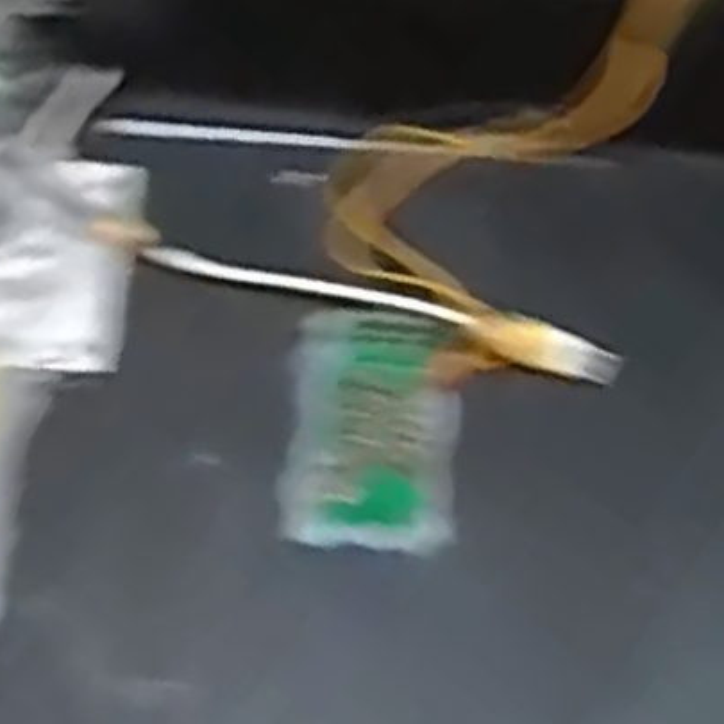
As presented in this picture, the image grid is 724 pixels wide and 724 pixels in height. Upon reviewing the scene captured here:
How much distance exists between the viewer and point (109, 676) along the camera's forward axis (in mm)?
444

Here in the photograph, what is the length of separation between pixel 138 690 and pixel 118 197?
0.194 meters

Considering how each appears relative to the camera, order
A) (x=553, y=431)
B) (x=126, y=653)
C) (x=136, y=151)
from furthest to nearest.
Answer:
(x=553, y=431) > (x=136, y=151) > (x=126, y=653)

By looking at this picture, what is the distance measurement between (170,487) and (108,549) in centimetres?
3.1

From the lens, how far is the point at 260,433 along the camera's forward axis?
1.557 ft

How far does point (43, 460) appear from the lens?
47.6 cm

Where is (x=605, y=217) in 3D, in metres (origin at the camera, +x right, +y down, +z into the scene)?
(0.106, -0.062, 0.574)

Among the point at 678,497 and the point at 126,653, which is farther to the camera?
the point at 678,497

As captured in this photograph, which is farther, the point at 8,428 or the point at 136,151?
the point at 136,151

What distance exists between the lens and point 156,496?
1.537ft

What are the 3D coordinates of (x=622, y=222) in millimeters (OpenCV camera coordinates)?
(114, -60, 573)

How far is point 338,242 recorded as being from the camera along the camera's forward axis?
0.478 metres

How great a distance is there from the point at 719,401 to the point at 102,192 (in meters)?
0.273

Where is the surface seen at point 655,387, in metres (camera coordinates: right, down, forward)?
(0.129, 0.011, 0.573)

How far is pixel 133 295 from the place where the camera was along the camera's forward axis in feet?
1.644

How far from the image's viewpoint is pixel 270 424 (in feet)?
1.561

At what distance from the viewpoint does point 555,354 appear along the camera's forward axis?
1.571 ft

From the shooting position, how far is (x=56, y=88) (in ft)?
1.705

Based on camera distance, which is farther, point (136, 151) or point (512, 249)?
point (512, 249)

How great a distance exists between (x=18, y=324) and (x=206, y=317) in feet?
0.228

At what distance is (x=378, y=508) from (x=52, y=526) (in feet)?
0.384

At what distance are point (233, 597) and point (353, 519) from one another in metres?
0.050

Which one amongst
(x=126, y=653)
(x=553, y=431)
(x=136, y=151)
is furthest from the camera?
(x=553, y=431)
